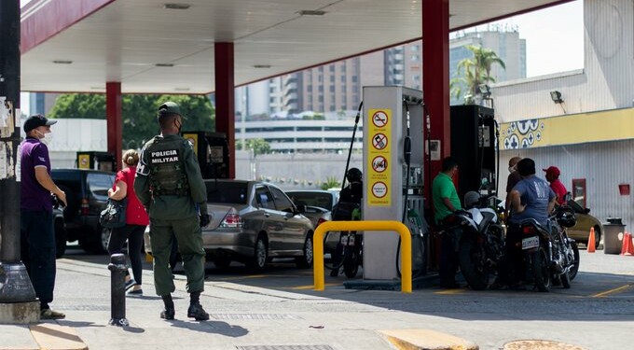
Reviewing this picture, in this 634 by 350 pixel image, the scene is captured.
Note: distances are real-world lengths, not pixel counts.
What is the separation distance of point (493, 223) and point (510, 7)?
23.9ft

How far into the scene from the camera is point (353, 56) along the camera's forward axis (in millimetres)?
30328

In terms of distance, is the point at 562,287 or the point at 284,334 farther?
the point at 562,287

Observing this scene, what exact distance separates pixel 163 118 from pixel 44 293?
195cm

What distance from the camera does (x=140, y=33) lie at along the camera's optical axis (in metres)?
25.6

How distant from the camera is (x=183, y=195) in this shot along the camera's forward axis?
1073 centimetres

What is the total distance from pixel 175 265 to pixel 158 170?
9.31 m

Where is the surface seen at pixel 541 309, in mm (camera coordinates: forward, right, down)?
(13117, 2442, 1462)

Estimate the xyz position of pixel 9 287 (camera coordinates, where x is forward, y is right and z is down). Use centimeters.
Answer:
(1022, -261, 95)

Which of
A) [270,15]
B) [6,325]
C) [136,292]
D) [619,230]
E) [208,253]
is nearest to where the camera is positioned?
[6,325]

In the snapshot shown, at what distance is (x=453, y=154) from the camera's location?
19484mm

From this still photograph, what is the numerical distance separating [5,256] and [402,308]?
441 centimetres

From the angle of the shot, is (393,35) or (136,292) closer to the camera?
(136,292)

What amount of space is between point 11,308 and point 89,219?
48.6 ft

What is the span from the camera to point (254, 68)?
33750 millimetres

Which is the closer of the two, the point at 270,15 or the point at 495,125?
the point at 495,125

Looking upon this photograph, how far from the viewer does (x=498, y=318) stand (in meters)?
12.0

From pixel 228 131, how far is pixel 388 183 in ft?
42.3

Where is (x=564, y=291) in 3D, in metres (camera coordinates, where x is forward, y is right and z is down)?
(15.91, 3.27, 1.54)

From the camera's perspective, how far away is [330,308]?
12.7 meters

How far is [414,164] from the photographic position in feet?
55.3

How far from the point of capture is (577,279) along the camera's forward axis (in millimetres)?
18250

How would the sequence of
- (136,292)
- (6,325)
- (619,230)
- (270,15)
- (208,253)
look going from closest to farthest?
(6,325) → (136,292) → (208,253) → (270,15) → (619,230)
